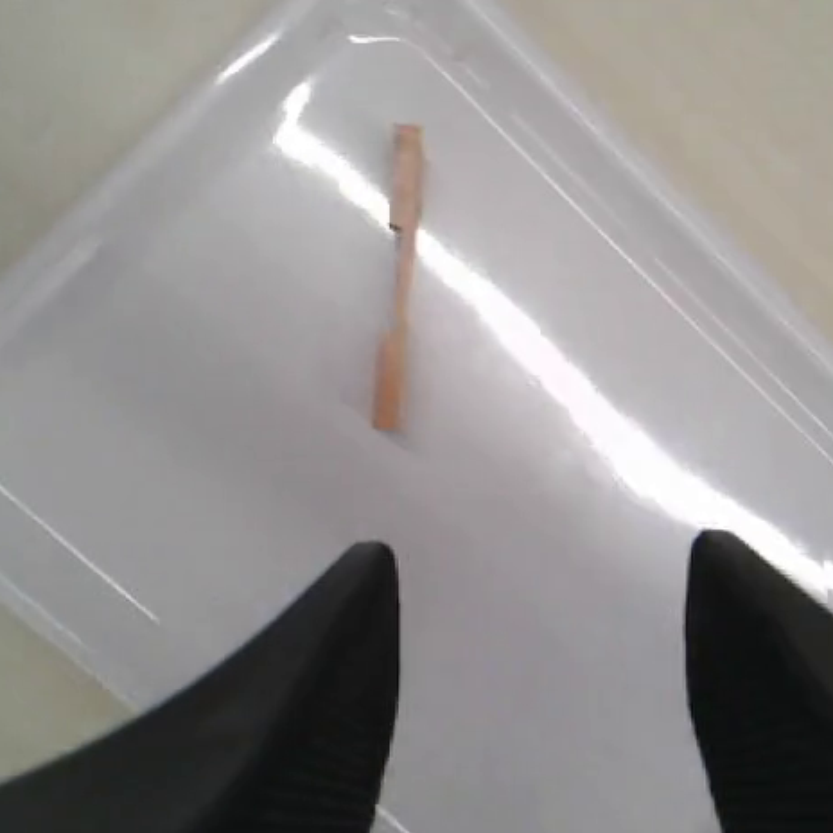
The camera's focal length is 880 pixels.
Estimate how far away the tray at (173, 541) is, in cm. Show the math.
True size ≈ 22.3 cm
Edges: (114, 173), (697, 763)
Size in the image = sqrt((697 - 114)^2 + (763 - 173)^2) = 829 px
Distance from the camera = focal length * true size / size in the image = 880 * 22.3 / 829 = 23.7 cm
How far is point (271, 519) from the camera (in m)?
0.23
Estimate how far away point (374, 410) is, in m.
0.23
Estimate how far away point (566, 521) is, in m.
0.24
